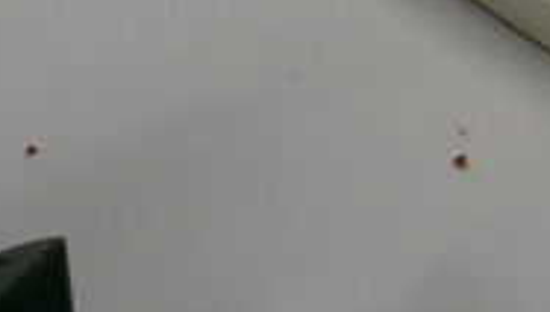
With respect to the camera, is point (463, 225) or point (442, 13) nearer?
point (463, 225)

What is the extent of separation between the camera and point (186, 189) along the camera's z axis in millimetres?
146

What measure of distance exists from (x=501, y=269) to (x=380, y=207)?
2.9 cm

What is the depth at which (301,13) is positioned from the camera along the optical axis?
0.188 meters

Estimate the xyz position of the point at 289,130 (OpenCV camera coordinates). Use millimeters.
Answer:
(4, -6, 159)

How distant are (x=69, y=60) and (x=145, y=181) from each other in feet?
0.153

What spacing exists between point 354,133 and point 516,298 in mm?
54

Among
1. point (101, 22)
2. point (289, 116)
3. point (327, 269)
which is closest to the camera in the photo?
point (327, 269)

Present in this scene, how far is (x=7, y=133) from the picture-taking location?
0.155 m

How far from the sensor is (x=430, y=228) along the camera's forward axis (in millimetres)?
142

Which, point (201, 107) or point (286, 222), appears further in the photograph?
point (201, 107)

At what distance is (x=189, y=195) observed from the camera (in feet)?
0.476

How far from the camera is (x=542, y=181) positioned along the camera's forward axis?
152 mm

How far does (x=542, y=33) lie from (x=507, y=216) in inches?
2.34

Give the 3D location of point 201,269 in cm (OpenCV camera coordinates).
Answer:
(-1.6, 2.4, 13.3)

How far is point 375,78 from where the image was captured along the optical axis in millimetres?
172

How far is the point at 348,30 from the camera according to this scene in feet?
0.604

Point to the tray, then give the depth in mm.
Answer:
(527, 1), 173 mm
